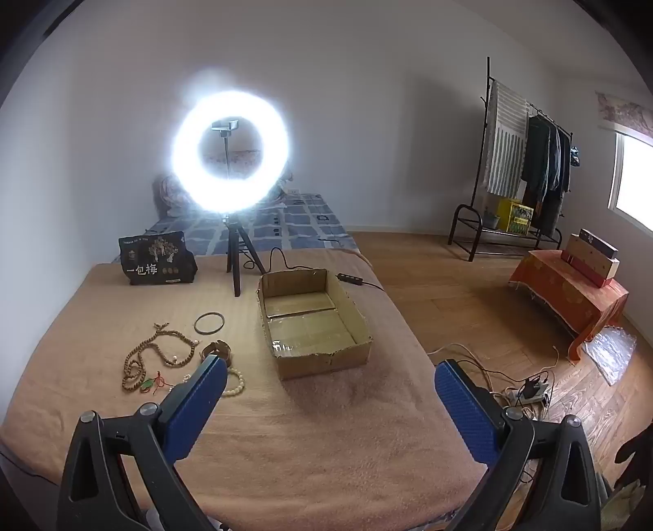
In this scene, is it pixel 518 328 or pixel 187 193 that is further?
pixel 187 193

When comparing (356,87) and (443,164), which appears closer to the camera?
(356,87)

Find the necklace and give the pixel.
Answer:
(157, 353)

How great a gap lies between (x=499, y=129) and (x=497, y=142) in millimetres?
116

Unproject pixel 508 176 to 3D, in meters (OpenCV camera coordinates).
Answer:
(1.461, -0.870, 1.511)

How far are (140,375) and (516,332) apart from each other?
1464 millimetres

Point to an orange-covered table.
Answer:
(571,294)

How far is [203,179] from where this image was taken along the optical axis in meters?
0.500

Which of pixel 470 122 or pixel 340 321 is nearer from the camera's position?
pixel 340 321

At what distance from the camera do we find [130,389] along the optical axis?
31.2cm

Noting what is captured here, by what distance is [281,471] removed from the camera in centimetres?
25.8

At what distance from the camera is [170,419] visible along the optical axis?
0.198ft

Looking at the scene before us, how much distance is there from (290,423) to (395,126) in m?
1.974

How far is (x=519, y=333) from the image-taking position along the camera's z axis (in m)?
0.993

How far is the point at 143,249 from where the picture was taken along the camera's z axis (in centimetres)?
55.7

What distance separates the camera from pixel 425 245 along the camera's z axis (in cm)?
189.6

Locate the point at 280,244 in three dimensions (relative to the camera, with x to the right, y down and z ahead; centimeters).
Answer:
(-17.6, -14.3, 90.6)

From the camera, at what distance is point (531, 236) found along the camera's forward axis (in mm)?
1855

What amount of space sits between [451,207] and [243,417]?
7.536 ft

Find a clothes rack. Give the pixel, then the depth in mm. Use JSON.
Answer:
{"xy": [527, 163], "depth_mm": 1432}
